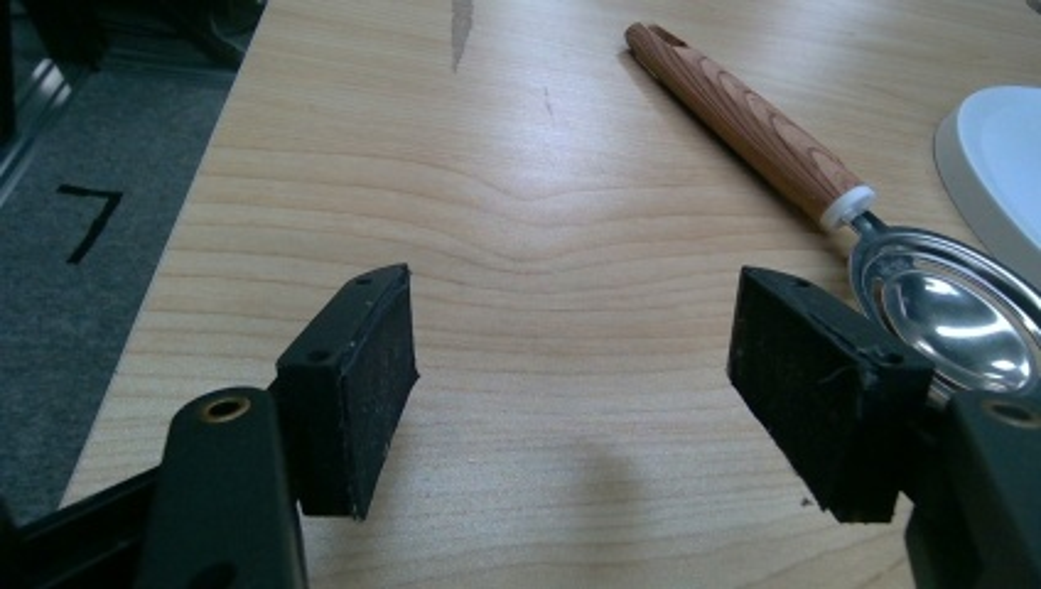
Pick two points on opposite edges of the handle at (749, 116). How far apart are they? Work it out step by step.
Actual size: about 1.9 cm
Endpoints: (728, 142), (764, 99)
Apparent size = sqrt((764 - 728)^2 + (142 - 99)^2) = 56 px
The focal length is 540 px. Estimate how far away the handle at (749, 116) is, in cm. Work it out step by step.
Depth = focal length * actual size / apparent size = 540 * 1.9 / 56 = 18.3 cm
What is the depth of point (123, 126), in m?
0.936
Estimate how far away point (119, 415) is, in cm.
10.4
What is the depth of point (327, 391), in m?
0.066
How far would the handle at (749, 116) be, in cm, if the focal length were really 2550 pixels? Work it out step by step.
Depth = focal length * actual size / apparent size = 2550 * 1.9 / 56 = 86.5 cm
